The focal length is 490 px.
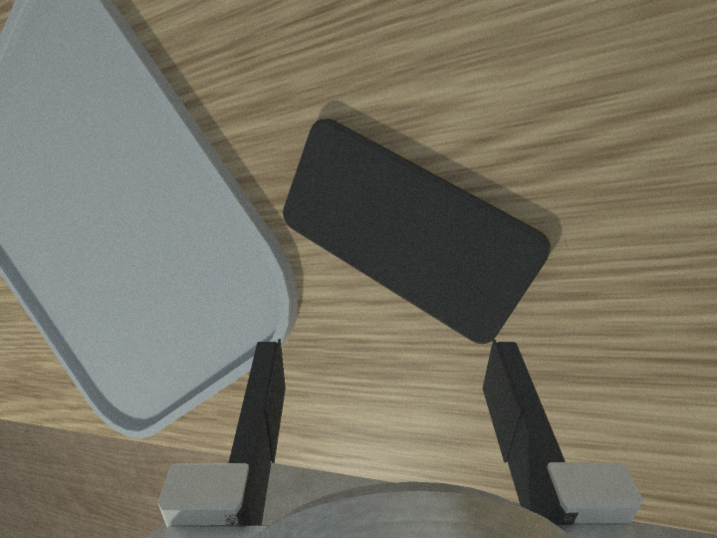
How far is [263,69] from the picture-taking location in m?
0.29

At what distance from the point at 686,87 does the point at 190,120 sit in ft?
0.91

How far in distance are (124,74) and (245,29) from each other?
10.6 cm

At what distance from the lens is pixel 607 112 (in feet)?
0.73

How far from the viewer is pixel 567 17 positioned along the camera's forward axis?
0.719 feet

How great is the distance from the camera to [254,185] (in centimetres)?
32.1

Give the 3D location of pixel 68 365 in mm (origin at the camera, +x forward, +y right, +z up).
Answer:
(464, -276, -92)

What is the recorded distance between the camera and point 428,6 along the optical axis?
0.798ft

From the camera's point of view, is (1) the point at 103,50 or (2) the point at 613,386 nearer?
(2) the point at 613,386

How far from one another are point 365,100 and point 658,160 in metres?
0.15

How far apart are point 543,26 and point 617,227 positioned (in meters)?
0.10

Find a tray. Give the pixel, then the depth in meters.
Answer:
(126, 222), 0.382 meters

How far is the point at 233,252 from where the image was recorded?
0.34 m

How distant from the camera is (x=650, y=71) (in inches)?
8.32

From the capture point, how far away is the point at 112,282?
0.41m

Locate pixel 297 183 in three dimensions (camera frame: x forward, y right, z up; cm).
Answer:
(29.7, -3.7, 5.2)

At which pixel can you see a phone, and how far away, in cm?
[413, 231], 27.2 cm

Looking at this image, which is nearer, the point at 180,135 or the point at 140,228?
the point at 180,135
